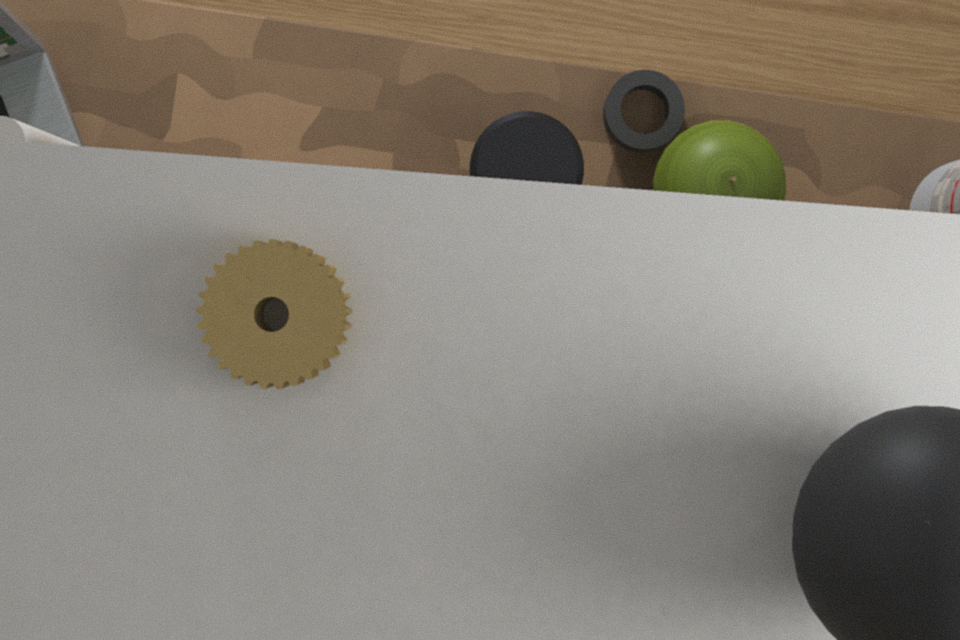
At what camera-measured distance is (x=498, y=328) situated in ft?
1.137

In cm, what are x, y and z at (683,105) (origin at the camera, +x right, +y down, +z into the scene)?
(13.3, -14.0, 83.6)

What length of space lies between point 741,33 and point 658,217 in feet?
4.933

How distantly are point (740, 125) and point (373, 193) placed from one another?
49.9 cm

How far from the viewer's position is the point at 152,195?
1.137 ft

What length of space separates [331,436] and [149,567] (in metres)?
0.061

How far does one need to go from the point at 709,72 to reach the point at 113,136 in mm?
1095

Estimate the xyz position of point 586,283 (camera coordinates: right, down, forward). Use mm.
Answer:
(29, -10, 346)

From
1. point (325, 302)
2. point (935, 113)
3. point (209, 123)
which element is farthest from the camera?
point (935, 113)

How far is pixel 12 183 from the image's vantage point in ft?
1.138

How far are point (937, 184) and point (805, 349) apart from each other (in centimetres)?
51.8

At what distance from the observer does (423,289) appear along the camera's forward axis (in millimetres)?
346

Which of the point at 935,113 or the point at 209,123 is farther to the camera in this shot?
the point at 935,113

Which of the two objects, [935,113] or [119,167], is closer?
[119,167]

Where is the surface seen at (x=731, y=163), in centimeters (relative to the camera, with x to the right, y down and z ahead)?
(15.3, -9.5, 77.9)

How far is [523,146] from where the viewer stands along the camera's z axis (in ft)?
2.407

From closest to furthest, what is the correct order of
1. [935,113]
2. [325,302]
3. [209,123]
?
[325,302] → [209,123] → [935,113]

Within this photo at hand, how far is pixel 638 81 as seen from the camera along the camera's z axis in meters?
0.836

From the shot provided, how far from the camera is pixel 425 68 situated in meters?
0.855

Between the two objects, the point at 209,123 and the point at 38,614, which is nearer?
the point at 38,614

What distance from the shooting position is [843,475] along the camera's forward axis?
0.300 metres

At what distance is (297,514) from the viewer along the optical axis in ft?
1.139

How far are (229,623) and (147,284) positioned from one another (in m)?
0.094
